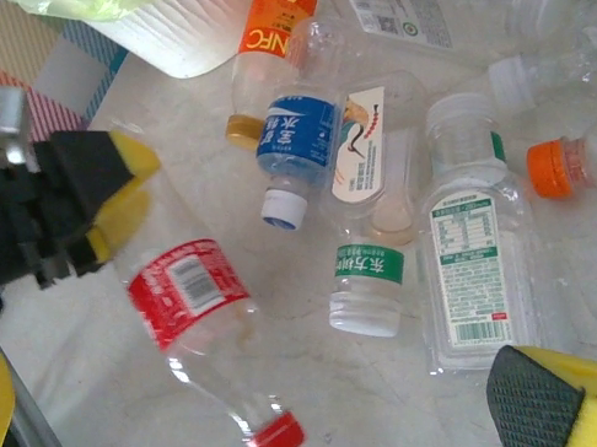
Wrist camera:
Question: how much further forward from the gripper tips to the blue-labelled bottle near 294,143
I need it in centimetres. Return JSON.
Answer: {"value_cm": 24.9}

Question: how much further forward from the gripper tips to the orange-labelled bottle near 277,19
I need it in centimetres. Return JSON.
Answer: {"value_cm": 36.7}

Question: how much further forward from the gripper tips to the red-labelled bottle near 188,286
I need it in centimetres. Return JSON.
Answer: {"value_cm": 15.4}

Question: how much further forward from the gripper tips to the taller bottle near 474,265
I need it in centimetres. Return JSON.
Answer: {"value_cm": 12.2}

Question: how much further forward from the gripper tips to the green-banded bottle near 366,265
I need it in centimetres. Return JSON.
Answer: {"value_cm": 16.3}

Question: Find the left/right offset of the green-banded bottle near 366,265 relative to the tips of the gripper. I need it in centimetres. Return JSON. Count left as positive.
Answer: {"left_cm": -6.9}

